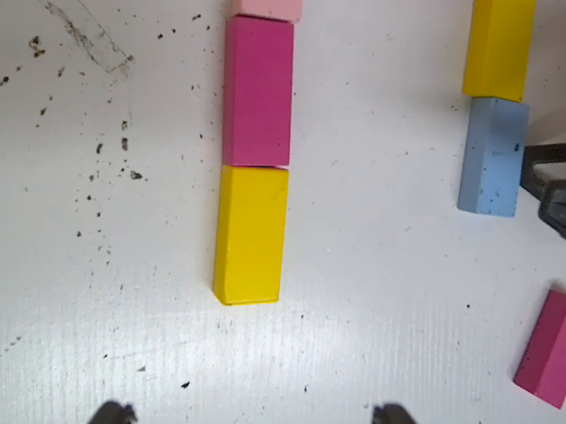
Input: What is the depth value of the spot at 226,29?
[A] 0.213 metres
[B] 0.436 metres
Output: [A] 0.213 metres
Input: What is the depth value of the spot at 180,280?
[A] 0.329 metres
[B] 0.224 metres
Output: [B] 0.224 metres
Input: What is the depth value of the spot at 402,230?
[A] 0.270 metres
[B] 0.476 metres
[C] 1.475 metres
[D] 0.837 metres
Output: [A] 0.270 metres
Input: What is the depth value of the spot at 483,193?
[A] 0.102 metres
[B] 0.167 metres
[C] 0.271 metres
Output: [C] 0.271 metres
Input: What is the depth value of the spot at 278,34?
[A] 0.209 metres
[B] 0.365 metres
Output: [A] 0.209 metres
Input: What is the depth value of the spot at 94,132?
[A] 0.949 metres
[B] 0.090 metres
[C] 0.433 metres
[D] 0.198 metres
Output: [D] 0.198 metres
